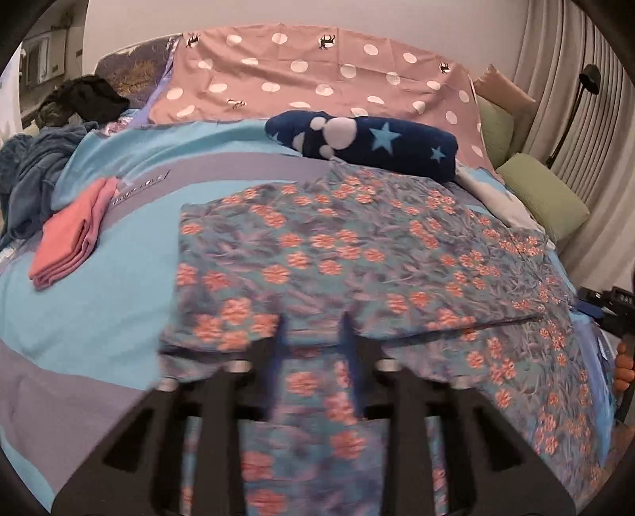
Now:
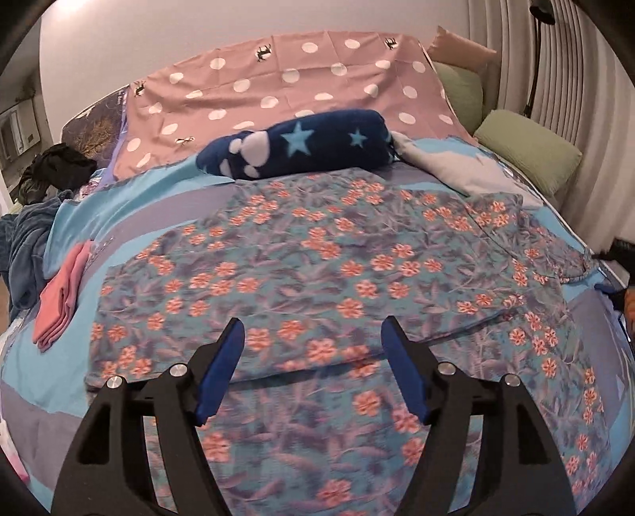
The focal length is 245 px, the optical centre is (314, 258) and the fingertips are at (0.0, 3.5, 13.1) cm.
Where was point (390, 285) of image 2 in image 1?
[474, 279]
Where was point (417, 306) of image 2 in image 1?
[492, 297]
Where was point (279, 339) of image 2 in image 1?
[414, 305]
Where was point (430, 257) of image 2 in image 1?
[492, 265]
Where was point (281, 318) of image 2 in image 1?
[410, 288]
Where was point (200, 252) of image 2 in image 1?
[313, 213]
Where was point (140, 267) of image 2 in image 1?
[239, 212]
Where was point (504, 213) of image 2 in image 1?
[536, 246]
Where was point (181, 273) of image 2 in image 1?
[297, 229]
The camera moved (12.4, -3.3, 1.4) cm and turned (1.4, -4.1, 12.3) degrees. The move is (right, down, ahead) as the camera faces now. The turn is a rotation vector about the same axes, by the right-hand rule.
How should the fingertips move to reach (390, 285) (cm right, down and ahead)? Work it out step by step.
In image 1: (474, 279)
Lens distortion: too large to triangulate
Depth ≈ 19.2 cm
Right of the camera ≈ 6.2 cm
Down from the camera ≈ 2.2 cm
Offset = (right, down, depth) − fingertips = (6.2, 2.2, 19.2) − (0.0, 3.5, 13.1) = (6.2, -1.3, 6.1) cm
Between the fingers? no
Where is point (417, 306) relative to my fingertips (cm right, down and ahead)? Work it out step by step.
In image 1: (492, 297)
Lens distortion: too large to triangulate
Depth ≈ 17.5 cm
Right of the camera ≈ 7.9 cm
Down from the camera ≈ 3.7 cm
Offset = (right, down, depth) − fingertips = (7.9, 3.7, 17.5) − (0.0, 3.5, 13.1) = (7.9, 0.2, 4.4) cm
Between the fingers? no
